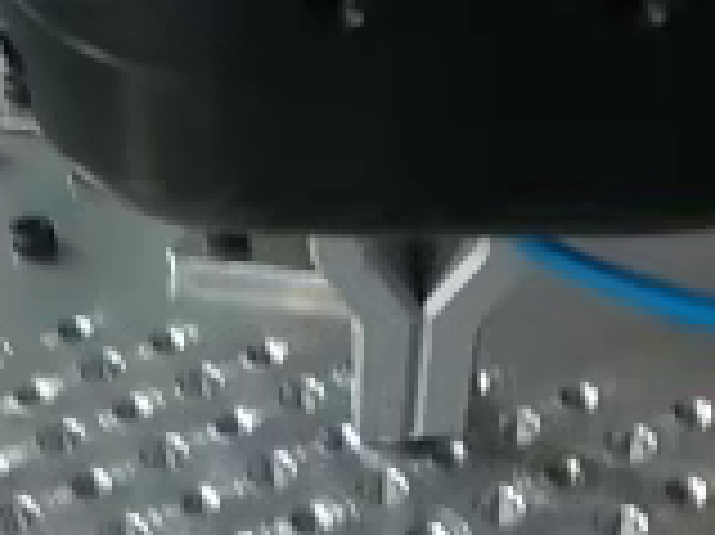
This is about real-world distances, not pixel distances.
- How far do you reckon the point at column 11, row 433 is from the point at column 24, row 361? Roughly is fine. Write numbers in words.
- Two centimetres
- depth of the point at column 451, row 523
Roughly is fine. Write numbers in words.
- Twenty-three centimetres
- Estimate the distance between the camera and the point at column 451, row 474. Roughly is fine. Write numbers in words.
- Twenty-four centimetres
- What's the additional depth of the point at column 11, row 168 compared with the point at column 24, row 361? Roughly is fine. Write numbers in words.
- Six centimetres
